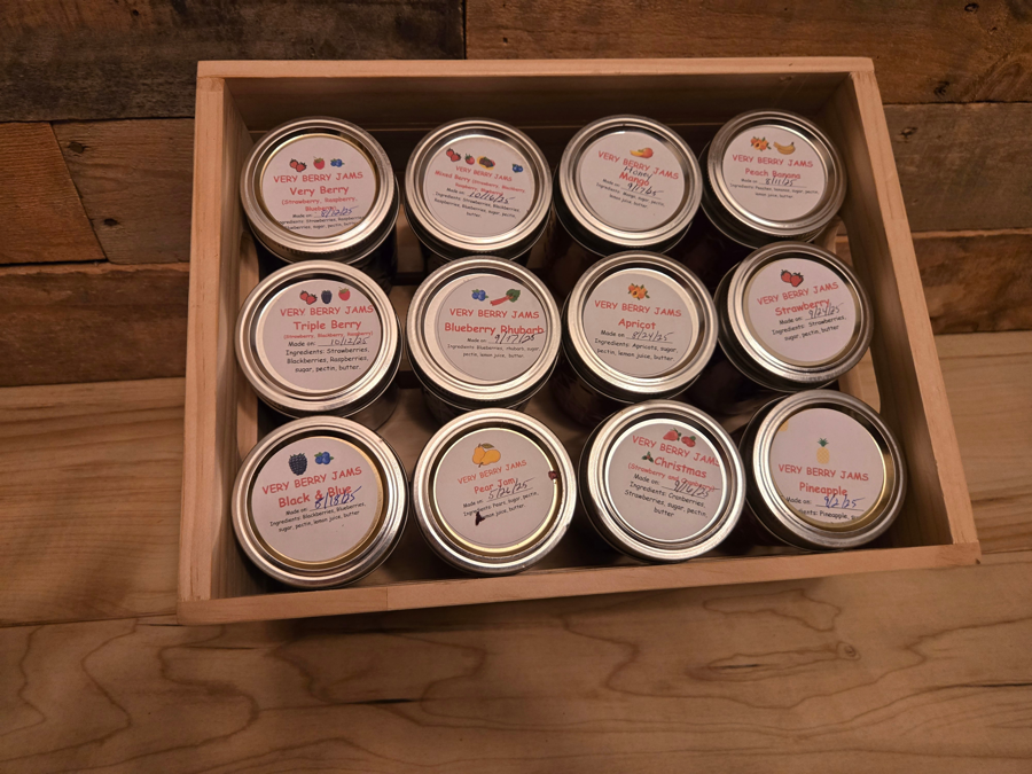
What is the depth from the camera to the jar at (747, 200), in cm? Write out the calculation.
Edges: (818, 127), (691, 269)
Physical size parallel to the image plane ≈ 10.7 cm
Size in pixels = √((818 − 691)² + (269 − 127)²) = 191 px
Focal length ≈ 690 px
Distance = focal length × physical size / size in pixels = 690 × 10.7 / 191 = 38.7 cm
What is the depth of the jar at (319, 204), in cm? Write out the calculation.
Edges: (264, 134), (389, 291)
Physical size parallel to the image plane ≈ 10.6 cm
Size in pixels = √((389 − 264)² + (291 − 134)²) = 201 px
Distance = focal length × physical size / size in pixels = 690 × 10.6 / 201 = 36.4 cm
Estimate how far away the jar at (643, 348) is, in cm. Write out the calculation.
Edges: (601, 259), (599, 421)
Physical size parallel to the image plane ≈ 8.5 cm
Size in pixels = √((601 − 599)² + (421 − 259)²) = 162 px
Distance = focal length × physical size / size in pixels = 690 × 8.5 / 162 = 36.2 cm
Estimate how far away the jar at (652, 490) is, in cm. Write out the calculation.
Edges: (579, 484), (746, 484)
Physical size parallel to the image plane ≈ 8.4 cm
Size in pixels = 746 − 579 = 167 px
Distance = focal length × physical size / size in pixels = 690 × 8.4 / 167 = 34.7 cm
